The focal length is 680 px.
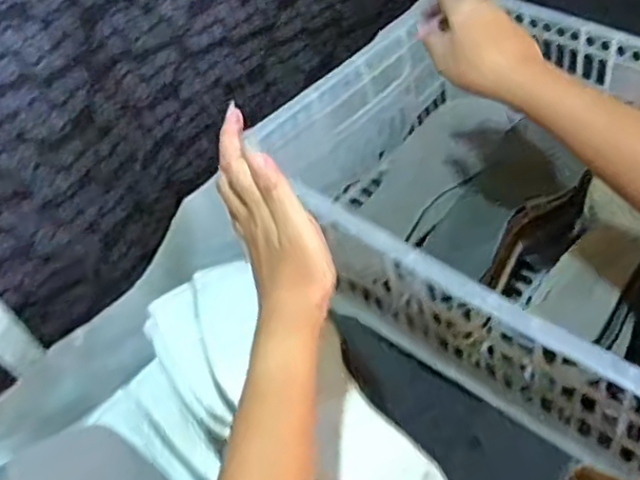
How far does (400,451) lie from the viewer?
1.423 ft

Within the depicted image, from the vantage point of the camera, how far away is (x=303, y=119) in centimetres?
58.7

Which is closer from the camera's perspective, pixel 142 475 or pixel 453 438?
pixel 142 475

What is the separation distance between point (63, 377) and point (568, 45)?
576 mm

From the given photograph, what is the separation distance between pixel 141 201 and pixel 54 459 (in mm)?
299

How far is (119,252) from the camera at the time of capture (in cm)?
70.0

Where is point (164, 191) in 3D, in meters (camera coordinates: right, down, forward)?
(-0.158, -0.054, 0.742)

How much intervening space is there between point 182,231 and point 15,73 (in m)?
0.24

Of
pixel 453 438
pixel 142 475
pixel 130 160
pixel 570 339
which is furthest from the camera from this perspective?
pixel 130 160

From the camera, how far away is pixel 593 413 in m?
0.44

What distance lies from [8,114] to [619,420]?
0.50 meters

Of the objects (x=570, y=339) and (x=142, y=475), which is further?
(x=142, y=475)

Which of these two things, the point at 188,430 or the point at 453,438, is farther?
the point at 453,438

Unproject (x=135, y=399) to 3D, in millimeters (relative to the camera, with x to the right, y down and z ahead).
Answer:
(-132, 115, 542)

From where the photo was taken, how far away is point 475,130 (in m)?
0.66

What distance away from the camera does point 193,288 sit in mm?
567

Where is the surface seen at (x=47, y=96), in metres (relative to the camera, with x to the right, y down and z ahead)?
(-0.218, -0.120, 0.588)

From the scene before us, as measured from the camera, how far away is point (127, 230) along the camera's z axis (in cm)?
70.7

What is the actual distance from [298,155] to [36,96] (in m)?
0.21

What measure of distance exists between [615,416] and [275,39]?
0.57m

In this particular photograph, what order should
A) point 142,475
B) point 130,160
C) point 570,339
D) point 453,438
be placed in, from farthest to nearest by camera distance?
point 130,160 → point 453,438 → point 142,475 → point 570,339

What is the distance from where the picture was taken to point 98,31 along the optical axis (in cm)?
62.6

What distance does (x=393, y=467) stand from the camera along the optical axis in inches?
16.80
